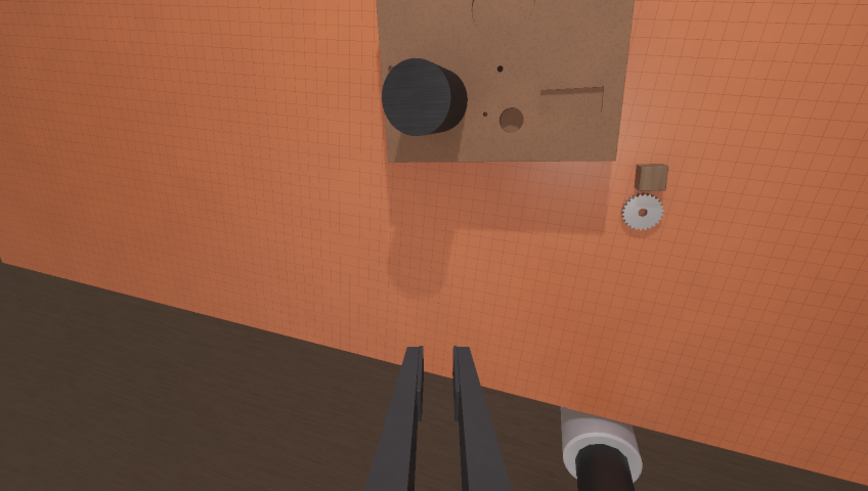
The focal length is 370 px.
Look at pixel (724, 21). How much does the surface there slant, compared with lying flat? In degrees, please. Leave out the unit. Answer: 0
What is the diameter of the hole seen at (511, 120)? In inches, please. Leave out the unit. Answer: 0.8
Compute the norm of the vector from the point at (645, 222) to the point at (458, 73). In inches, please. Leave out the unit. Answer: 9.1
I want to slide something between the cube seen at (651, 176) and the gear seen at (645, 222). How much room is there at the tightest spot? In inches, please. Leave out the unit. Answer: 0.2
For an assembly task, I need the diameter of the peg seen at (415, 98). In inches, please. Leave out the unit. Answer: 2.1
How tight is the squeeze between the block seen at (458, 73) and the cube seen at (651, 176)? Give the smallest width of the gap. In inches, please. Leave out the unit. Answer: 1.2
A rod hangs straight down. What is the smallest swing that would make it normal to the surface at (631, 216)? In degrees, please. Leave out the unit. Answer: 1
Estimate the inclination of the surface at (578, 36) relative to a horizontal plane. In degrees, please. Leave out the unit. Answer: 0
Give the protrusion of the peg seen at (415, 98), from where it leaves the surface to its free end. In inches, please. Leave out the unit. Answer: 2.5
